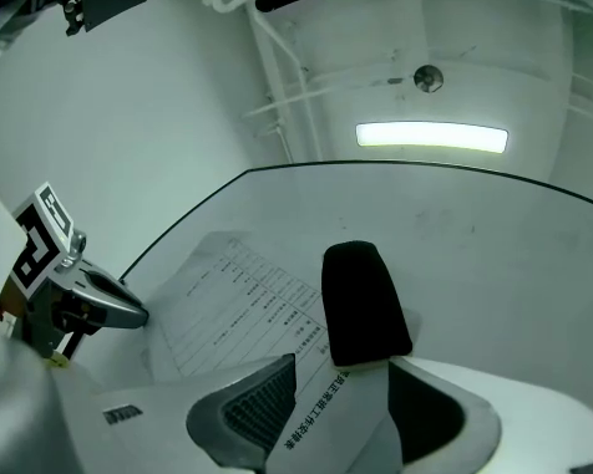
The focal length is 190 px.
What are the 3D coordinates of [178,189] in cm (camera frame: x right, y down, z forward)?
(-89.5, -36.6, 136.5)

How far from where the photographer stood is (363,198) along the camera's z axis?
29.2 centimetres

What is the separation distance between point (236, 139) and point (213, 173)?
0.391 metres

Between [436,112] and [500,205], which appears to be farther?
[436,112]

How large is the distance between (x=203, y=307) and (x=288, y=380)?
15.9 centimetres

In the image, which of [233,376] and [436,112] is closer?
[233,376]

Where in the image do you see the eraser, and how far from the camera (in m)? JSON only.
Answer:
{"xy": [363, 305], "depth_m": 0.123}

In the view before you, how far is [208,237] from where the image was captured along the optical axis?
34.4 centimetres

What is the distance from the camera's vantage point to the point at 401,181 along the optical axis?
0.311m

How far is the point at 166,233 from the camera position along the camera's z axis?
454mm

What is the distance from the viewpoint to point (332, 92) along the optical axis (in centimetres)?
158.9

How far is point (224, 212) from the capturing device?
1.352 feet

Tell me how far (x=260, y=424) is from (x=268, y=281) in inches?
5.89

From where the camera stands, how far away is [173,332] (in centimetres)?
19.2

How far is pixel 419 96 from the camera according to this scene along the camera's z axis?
1233 millimetres

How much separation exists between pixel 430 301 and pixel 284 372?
13.0 cm

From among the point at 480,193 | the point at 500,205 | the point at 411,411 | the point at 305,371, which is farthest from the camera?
the point at 480,193

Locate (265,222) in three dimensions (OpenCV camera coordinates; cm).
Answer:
(-5.1, -2.5, 31.7)
